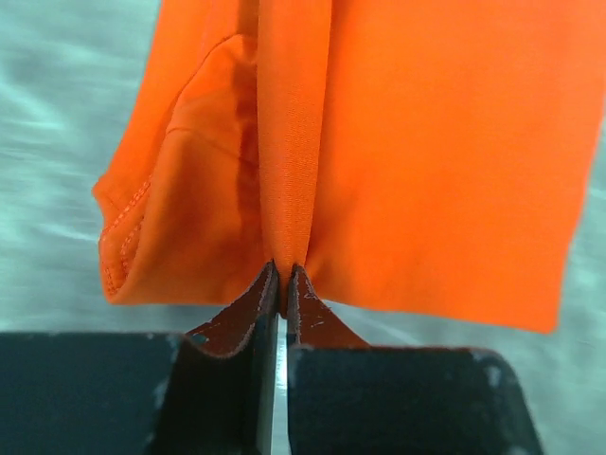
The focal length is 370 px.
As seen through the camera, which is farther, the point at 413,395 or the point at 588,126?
the point at 588,126

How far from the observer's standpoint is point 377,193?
0.176 m

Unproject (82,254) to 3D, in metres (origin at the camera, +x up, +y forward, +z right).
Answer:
(-0.010, 0.154, -0.091)

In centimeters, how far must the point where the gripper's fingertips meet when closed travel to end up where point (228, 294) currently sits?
3.1

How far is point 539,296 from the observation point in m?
0.208

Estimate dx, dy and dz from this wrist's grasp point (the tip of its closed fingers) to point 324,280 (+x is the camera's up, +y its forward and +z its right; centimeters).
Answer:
(-0.6, 2.4, 1.6)

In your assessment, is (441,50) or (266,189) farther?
(441,50)

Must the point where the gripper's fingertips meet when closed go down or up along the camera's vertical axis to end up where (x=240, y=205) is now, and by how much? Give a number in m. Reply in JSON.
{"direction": "up", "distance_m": 0.028}

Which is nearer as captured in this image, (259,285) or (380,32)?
(259,285)

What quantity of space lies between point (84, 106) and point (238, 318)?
0.390 feet

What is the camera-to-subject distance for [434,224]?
186 mm

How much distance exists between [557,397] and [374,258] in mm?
163

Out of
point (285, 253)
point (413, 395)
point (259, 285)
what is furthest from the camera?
point (285, 253)

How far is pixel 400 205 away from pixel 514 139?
7.5 centimetres

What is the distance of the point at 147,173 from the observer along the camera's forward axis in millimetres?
151

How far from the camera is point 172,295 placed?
151 mm

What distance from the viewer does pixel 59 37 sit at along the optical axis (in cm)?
14.5

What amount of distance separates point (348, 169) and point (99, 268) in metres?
0.117

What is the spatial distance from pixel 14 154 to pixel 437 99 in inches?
7.35

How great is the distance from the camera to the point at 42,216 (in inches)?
5.85

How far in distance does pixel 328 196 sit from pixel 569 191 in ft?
0.473

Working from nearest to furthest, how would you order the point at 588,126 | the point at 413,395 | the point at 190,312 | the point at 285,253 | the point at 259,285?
the point at 413,395 → the point at 259,285 → the point at 285,253 → the point at 190,312 → the point at 588,126

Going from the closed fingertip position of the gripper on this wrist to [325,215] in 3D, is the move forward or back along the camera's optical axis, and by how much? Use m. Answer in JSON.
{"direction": "forward", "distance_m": 0.020}

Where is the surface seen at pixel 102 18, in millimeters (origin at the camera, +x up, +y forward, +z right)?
(86, 149, -81)

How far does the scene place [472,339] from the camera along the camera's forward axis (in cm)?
20.9

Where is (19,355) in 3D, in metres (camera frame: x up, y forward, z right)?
(-0.011, 0.033, -0.025)

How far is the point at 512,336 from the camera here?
0.216m
